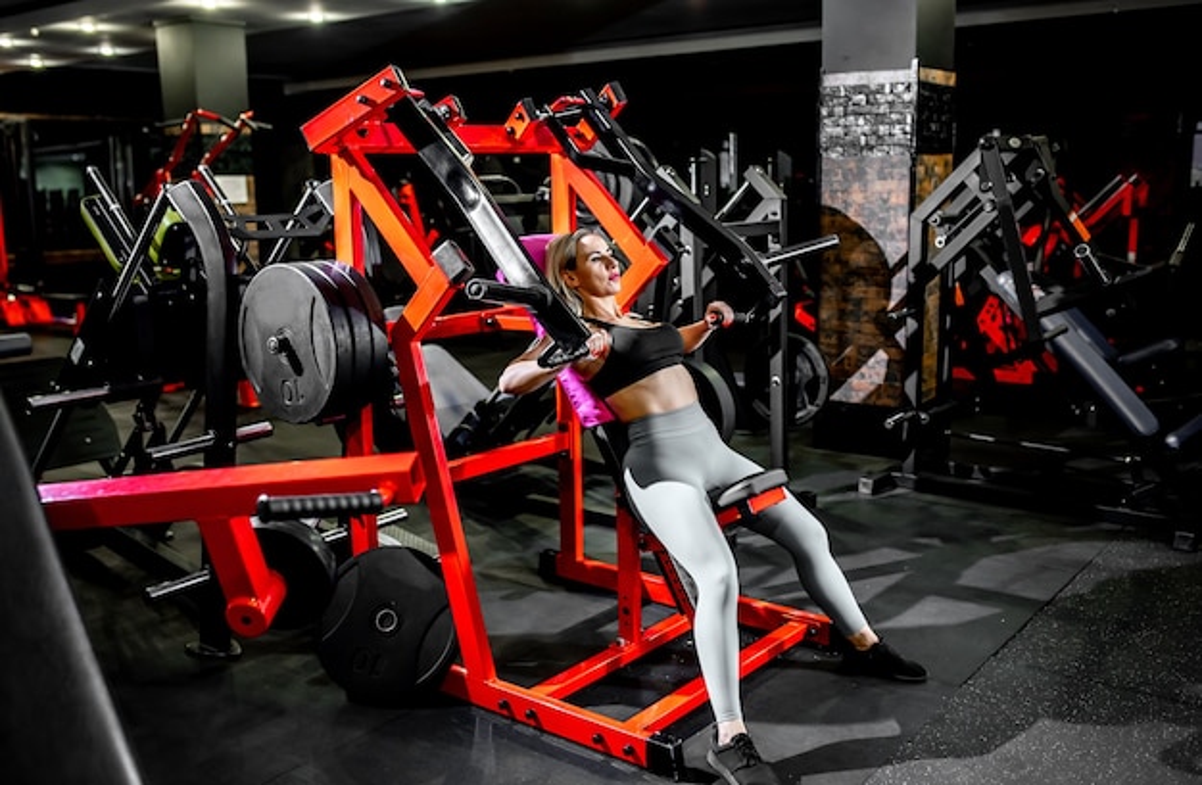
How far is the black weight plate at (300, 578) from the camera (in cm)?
284.6
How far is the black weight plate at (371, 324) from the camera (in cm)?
286.5
